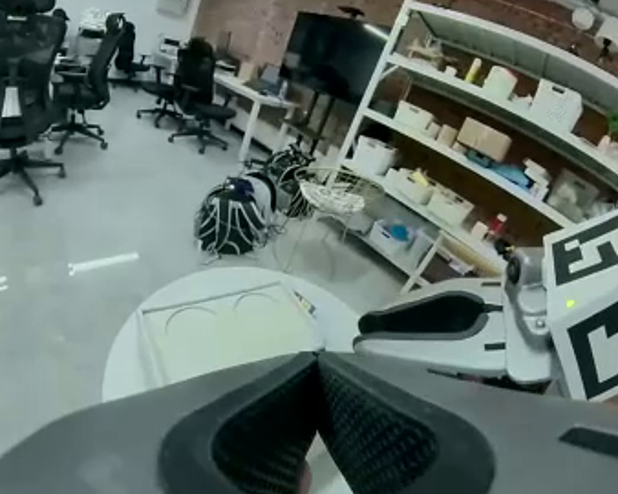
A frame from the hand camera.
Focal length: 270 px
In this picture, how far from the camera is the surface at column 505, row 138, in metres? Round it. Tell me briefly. About 1.3m from the camera.
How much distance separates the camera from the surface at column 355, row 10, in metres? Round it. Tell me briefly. Depth: 1.8m.
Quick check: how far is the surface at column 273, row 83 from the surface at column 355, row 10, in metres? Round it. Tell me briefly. About 1.1m.
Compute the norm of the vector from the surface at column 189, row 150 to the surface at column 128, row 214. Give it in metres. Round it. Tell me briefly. About 1.3m apart.
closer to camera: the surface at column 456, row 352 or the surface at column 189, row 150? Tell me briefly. The surface at column 456, row 352 is nearer.
